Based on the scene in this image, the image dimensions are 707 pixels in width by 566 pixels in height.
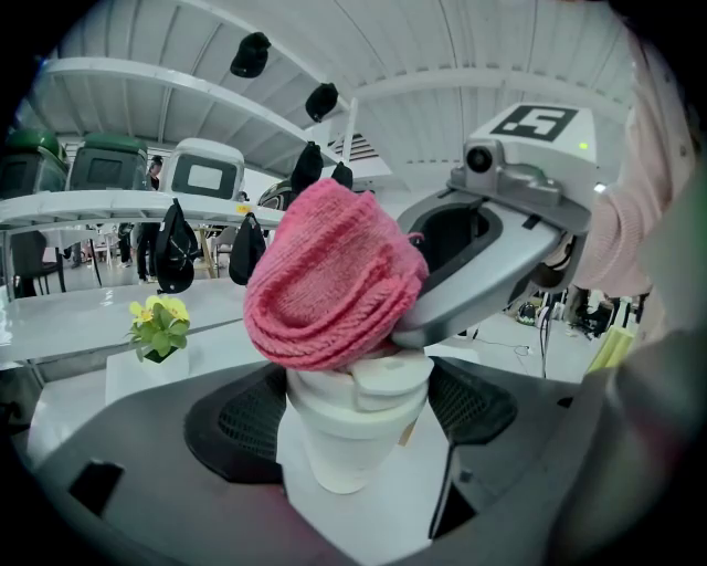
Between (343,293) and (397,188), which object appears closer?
(343,293)

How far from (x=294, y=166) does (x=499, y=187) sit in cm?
127.2

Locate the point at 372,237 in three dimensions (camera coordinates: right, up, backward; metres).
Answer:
(0.006, 0.018, -0.068)

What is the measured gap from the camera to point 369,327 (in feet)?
0.207

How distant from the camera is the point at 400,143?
2.409m

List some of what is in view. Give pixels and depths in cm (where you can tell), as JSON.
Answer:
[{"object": "plain off-white drink container", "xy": [352, 442]}, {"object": "deep pink ribbed-knit cloth", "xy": [333, 275], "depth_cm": 6.7}]

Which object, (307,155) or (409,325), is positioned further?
(307,155)

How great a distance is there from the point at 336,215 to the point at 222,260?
3.842 meters

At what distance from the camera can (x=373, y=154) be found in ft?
11.219

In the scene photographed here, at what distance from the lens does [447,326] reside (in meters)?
0.081

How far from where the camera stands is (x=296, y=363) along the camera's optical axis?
0.208 feet

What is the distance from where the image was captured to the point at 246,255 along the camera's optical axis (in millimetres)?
509

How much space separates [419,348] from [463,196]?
122 mm

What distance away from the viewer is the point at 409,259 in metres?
0.074

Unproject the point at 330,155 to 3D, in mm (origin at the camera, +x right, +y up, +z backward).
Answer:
(-153, 721, -821)

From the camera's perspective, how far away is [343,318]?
0.063m

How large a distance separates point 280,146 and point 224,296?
0.846 meters

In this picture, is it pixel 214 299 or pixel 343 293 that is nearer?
pixel 343 293
